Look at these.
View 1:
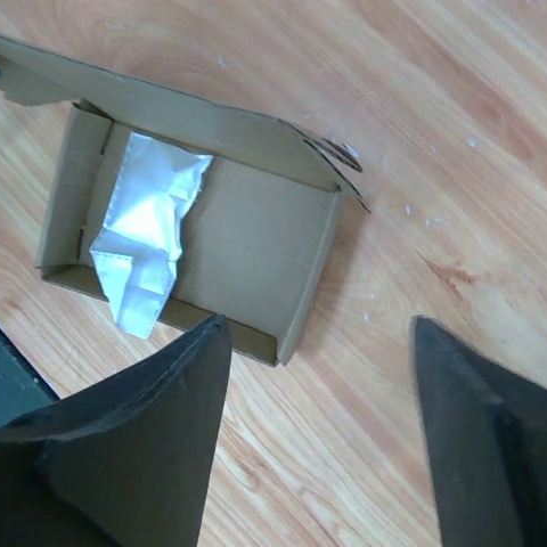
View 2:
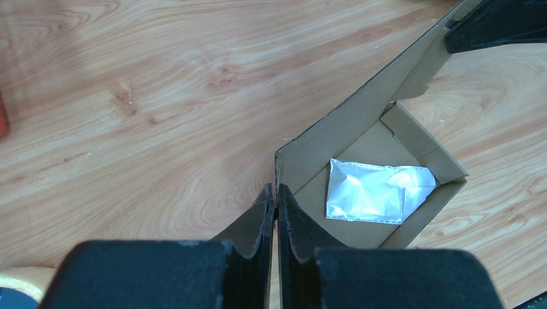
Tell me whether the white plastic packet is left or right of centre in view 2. Right
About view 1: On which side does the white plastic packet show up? Left
